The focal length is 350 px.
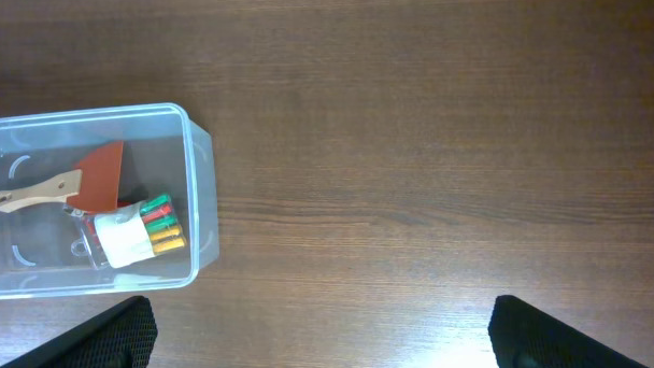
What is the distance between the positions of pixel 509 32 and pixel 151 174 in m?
0.49

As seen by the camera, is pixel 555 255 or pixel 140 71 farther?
pixel 140 71

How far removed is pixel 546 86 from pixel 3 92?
712 mm

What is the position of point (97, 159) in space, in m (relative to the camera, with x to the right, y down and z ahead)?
(-0.292, -0.031, 0.433)

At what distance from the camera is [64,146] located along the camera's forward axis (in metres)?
0.45

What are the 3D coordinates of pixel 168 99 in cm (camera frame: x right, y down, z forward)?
(-20.8, -11.1, 45.1)

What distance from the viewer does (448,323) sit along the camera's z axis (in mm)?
424

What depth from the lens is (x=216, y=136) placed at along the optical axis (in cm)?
44.6

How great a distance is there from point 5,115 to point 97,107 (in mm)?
131

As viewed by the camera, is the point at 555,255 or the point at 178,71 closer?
the point at 555,255

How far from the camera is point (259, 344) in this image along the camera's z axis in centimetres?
43.1

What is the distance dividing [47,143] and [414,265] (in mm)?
497

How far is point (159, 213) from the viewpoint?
0.41 metres

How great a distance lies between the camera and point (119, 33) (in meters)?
0.46

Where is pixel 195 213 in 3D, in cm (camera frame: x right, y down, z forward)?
(-13.1, 2.9, 34.3)

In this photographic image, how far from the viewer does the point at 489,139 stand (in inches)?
17.01

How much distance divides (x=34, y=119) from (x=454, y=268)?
49.7 cm

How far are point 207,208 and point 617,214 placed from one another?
484 mm

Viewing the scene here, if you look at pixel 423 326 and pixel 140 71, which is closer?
pixel 423 326

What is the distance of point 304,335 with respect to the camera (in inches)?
16.92

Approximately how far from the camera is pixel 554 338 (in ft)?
0.23
